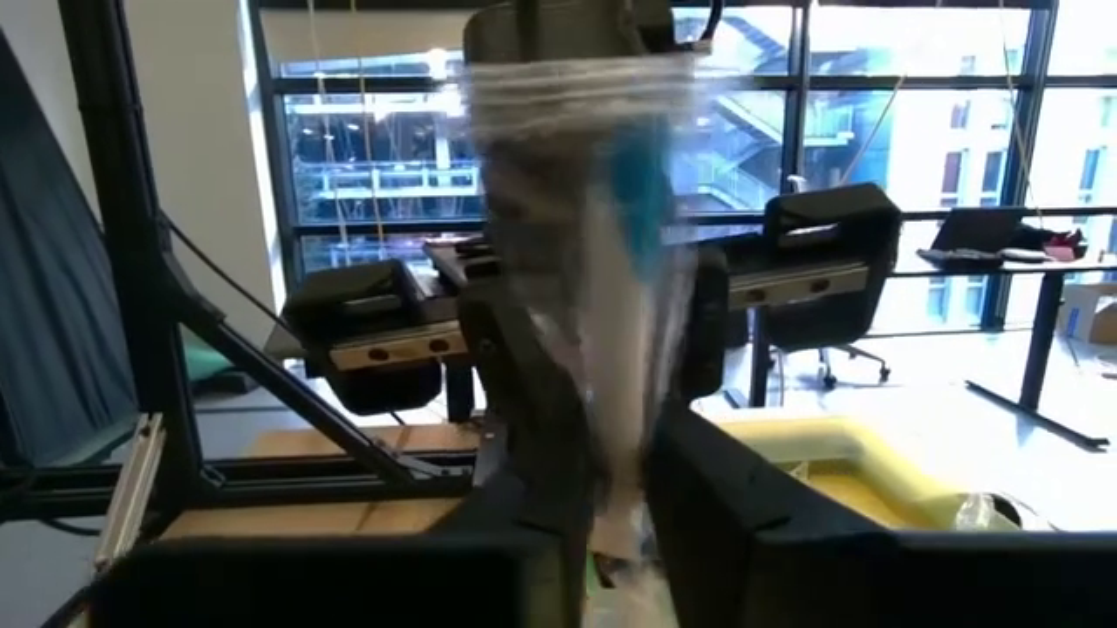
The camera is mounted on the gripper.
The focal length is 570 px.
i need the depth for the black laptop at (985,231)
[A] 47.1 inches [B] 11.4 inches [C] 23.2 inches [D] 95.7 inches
[D] 95.7 inches
